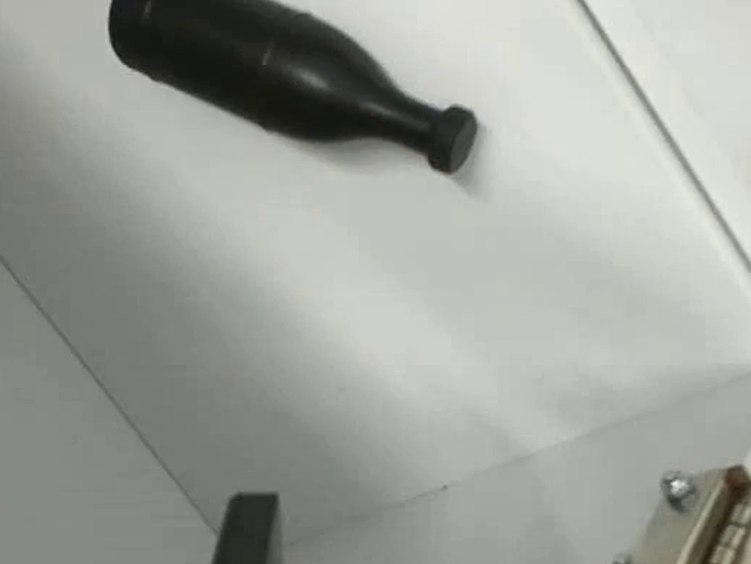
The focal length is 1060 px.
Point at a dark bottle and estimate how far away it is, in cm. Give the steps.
Pixel: (268, 64)
Edges: (266, 130), (316, 17)
Span in pixels = sqrt((316 - 266)**2 + (130 - 17)**2) = 124 px
Actual span ~ 3.5 cm
Depth = focal length * actual span / span in pixels = 1060 * 3.5 / 124 = 29.9 cm
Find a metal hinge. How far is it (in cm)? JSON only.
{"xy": [721, 558], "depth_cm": 23.2}
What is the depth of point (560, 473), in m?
0.318
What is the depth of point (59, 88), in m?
0.369
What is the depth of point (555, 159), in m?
0.289
